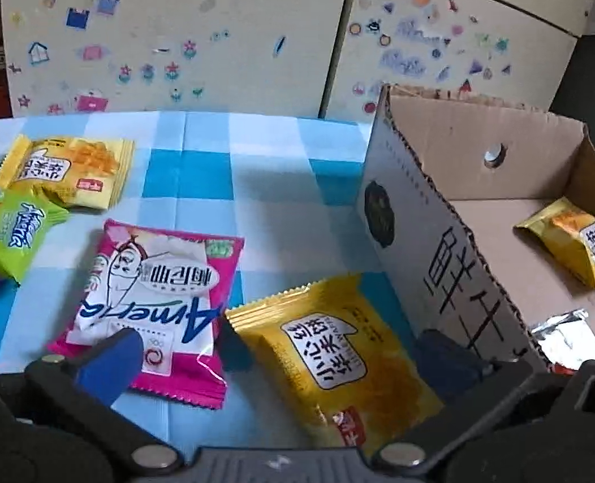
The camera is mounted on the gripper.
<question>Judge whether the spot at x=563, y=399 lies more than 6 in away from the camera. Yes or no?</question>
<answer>No.</answer>
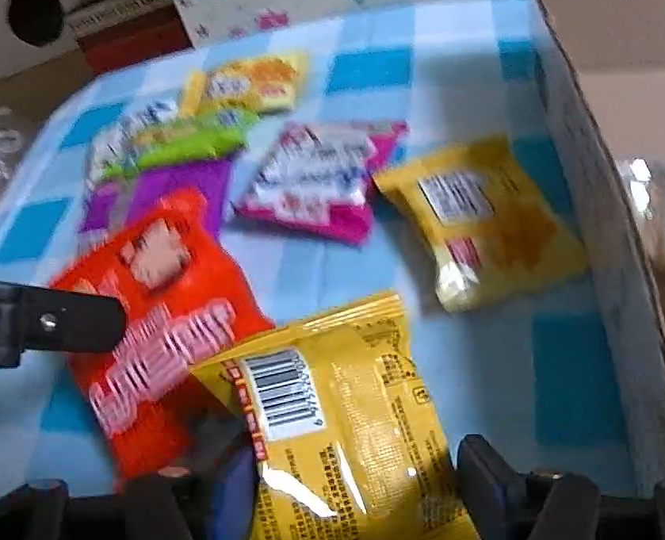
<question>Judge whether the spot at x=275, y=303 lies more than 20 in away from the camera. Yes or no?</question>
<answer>No.</answer>
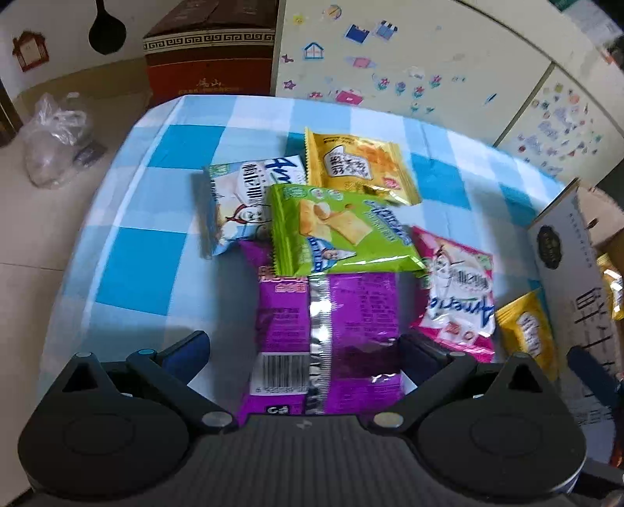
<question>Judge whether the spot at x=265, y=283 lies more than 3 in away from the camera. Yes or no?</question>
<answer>Yes.</answer>
